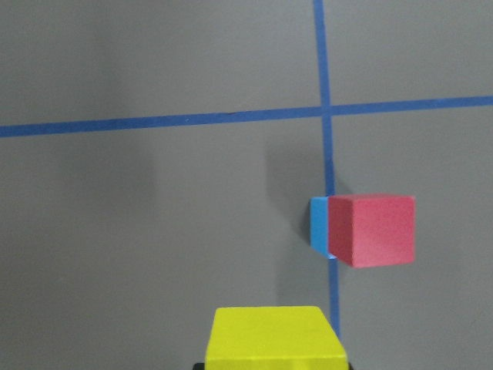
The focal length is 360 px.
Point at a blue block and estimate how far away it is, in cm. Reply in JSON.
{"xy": [319, 203], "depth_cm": 33.6}
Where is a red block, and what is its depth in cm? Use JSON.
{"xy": [370, 225], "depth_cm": 27.4}
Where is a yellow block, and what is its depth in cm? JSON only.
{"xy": [252, 338], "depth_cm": 14.3}
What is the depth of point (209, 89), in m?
0.341
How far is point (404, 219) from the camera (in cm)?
27.7
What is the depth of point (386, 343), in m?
0.379
